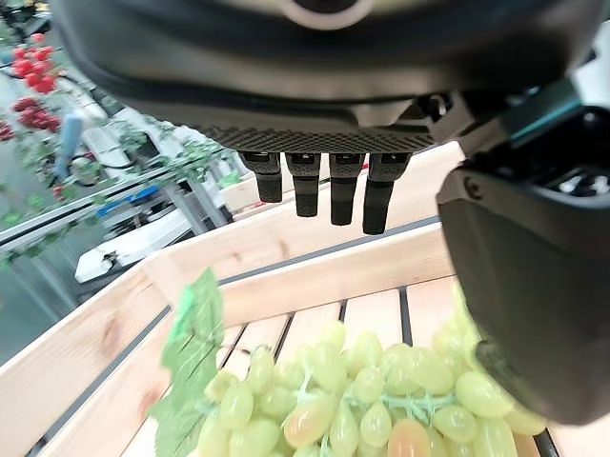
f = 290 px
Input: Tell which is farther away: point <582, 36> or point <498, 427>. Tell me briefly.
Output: My answer is point <498, 427>.
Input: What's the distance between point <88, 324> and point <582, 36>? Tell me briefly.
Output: Looks like 37.4 cm.
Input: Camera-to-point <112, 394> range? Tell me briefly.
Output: 27.7 cm, roughly.
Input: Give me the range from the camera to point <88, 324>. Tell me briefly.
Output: It's roughly 28.0 cm from the lens.
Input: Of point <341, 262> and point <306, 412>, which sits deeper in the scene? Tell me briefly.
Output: It's point <341, 262>.
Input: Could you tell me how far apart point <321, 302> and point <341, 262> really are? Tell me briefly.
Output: Approximately 5.8 cm.
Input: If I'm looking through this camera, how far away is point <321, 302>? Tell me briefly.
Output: 32.5 cm, roughly.
